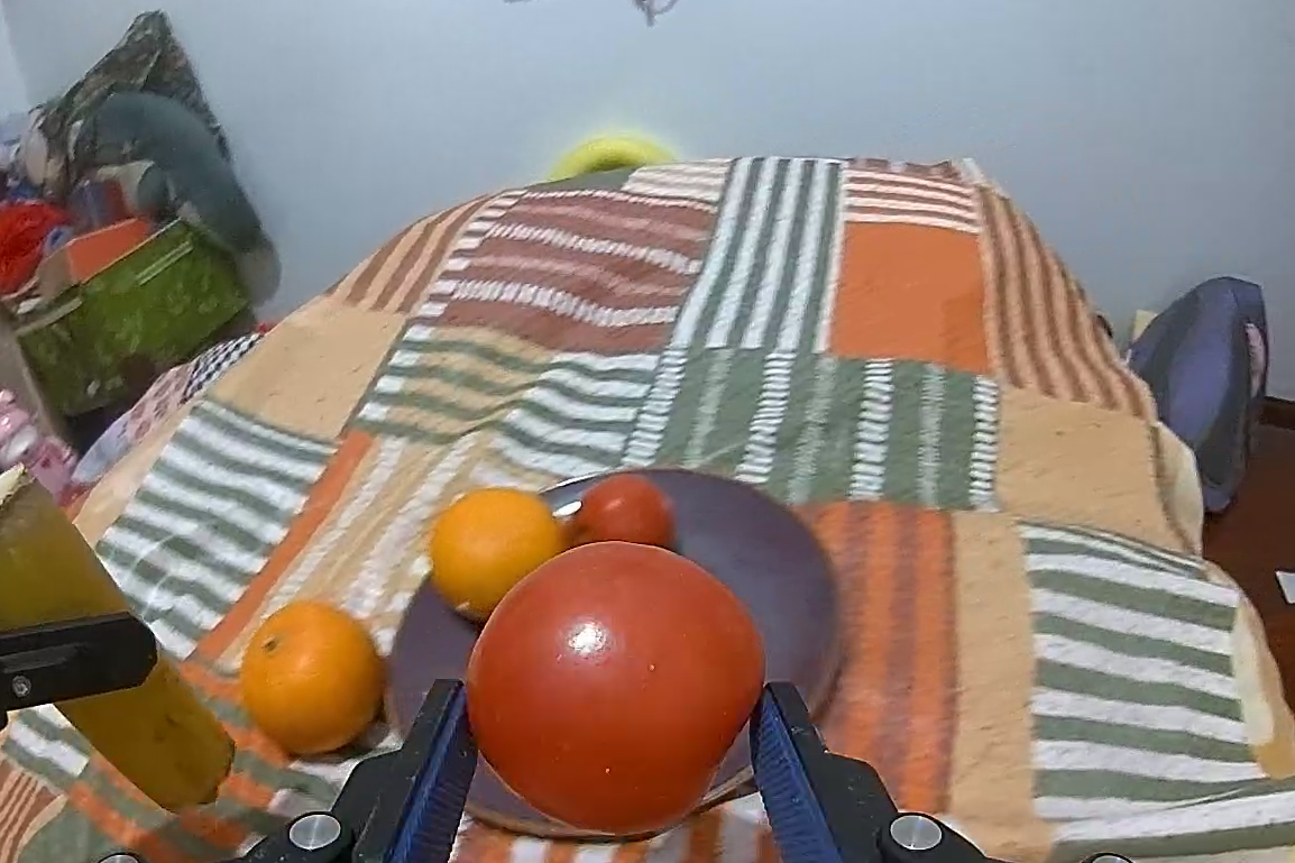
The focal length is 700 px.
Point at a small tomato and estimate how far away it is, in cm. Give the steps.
Pixel: (624, 513)
Opposite edges: (574, 511), (672, 510)
Size in pixels = √((672 - 574)² + (511 - 510)²) = 98 px
Real size ≈ 4.2 cm
Distance from the camera = focal length × real size / size in pixels = 700 × 4.2 / 98 = 30.0 cm
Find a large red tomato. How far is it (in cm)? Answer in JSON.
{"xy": [618, 681], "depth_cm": 9.8}
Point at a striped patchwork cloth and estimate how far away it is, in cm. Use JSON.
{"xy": [854, 418], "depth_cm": 38.7}
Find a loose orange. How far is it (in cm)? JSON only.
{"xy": [312, 676], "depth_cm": 25.2}
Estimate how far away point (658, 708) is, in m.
0.097
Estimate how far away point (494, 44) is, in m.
1.050
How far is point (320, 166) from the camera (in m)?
1.281
